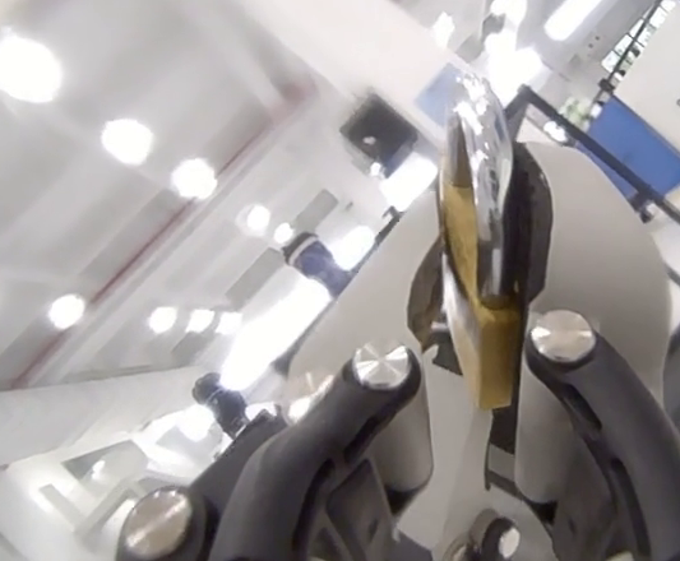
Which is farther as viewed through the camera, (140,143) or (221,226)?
(221,226)

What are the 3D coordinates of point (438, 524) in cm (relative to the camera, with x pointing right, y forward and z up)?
(2.4, 15.8, -6.1)

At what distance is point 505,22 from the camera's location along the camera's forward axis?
5.906 metres

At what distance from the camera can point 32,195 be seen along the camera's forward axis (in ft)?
14.749

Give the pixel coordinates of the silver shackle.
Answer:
[480, 144]

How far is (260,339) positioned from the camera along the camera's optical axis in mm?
6771

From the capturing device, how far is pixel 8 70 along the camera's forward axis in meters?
3.537

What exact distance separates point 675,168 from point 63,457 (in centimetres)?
591.7

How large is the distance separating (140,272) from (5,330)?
1055mm

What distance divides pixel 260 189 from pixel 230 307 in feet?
4.903

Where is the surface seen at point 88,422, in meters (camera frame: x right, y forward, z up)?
(-2.200, 6.237, -1.247)

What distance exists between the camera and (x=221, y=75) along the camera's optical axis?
473.5cm

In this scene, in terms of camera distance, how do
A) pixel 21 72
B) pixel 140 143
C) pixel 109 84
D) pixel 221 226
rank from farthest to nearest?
pixel 221 226
pixel 140 143
pixel 109 84
pixel 21 72

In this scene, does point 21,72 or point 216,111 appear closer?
point 21,72

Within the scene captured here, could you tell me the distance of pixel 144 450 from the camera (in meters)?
6.890

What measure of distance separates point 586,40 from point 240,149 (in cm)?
362.8

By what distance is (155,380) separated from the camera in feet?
22.475

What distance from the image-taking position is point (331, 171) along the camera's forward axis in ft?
20.493
